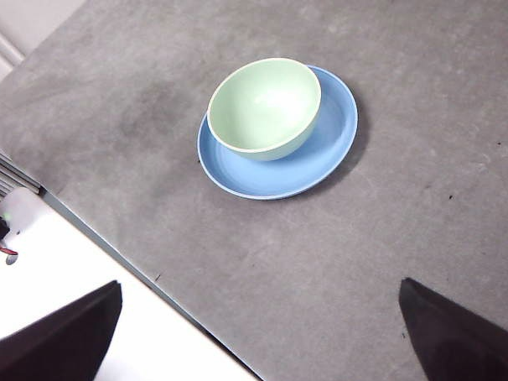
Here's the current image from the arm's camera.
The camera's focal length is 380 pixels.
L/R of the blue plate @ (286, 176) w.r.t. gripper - Right.
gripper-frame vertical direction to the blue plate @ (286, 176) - Down.
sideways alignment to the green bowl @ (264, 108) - Right by 5 millimeters.
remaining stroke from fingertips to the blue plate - 320 millimeters.
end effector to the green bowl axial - 393 millimeters.
